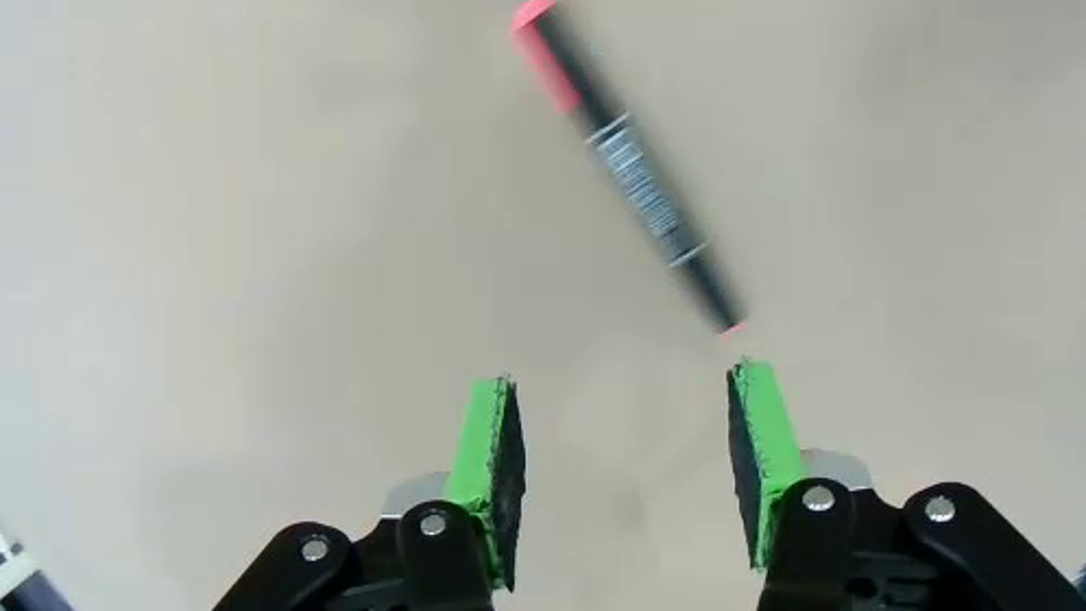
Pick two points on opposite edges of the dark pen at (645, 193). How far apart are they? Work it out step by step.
Real span ≈ 13.3 cm
Endpoints: (525, 5), (733, 330)
Span in pixels = √((733 − 525)² + (330 − 5)²) = 386 px
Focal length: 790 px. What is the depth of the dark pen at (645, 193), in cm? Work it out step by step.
Distance = focal length × real span ÷ span in pixels = 790 × 13.3 ÷ 386 = 27.2 cm
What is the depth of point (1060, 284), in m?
0.28
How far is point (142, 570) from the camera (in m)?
0.33
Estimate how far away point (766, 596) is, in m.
0.09
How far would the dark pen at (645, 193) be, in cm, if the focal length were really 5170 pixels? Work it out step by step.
Distance = focal length × real span ÷ span in pixels = 5170 × 13.3 ÷ 386 = 178.1 cm
